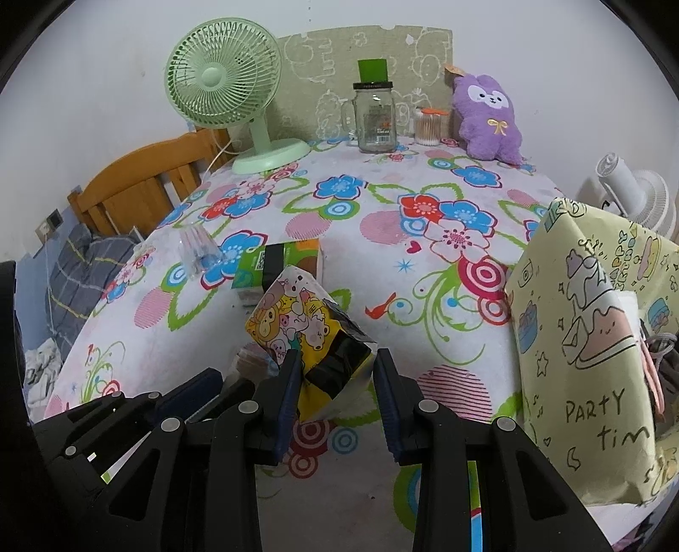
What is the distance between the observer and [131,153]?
21.44 inches

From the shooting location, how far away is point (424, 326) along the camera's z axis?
0.585 ft

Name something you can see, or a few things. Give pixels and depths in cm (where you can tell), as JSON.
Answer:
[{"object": "paper bag", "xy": [594, 353]}, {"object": "cartoon pack", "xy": [306, 336], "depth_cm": 12.5}]

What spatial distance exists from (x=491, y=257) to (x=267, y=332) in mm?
205

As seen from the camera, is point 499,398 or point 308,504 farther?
point 499,398

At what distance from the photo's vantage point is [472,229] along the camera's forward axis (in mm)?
247

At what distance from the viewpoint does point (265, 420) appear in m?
0.073

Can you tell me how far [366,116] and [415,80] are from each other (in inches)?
7.72

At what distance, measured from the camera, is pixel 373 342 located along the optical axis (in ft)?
0.379

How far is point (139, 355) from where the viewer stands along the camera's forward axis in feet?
0.623

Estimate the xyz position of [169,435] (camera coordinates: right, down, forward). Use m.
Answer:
(-0.050, 0.043, 0.057)

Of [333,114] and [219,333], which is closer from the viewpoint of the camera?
[219,333]

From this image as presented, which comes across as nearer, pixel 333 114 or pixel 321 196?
pixel 321 196

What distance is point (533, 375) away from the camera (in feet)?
0.365

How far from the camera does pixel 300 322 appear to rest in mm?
129

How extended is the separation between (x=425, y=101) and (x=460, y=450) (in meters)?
0.627

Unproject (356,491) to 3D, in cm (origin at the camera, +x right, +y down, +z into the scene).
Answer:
(1.0, 10.8, 11.1)

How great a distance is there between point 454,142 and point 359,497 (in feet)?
2.035
